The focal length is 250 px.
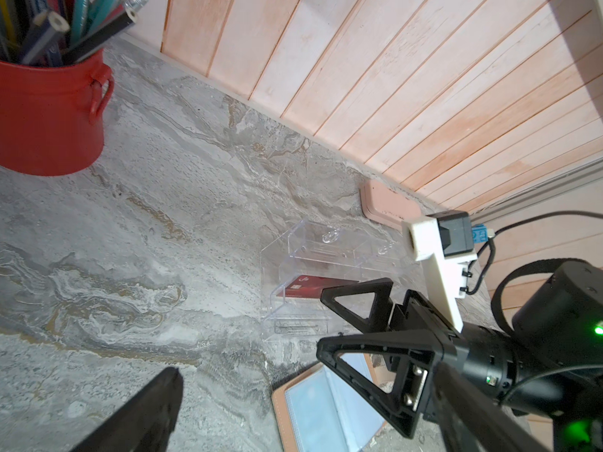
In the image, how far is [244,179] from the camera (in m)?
0.349

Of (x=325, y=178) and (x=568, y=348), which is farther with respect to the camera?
(x=325, y=178)

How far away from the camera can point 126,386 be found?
8.19 inches

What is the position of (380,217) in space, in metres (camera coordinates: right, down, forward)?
(0.147, -0.013, 0.472)

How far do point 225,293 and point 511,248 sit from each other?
2.673 ft

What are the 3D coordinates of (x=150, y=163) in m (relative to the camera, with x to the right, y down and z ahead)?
(-0.168, -0.065, 0.286)

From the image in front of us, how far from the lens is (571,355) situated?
0.521 feet

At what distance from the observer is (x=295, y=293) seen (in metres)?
0.293

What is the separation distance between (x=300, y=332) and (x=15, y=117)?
0.305 meters

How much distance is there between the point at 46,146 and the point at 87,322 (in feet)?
0.441

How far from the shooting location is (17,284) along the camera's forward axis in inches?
7.68

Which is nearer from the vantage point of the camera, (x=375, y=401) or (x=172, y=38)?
(x=375, y=401)

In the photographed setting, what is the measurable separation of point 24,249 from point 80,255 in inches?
1.38

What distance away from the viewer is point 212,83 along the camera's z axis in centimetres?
38.9

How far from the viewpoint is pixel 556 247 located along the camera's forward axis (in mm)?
642

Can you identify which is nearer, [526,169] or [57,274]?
[57,274]

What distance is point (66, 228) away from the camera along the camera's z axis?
0.224m
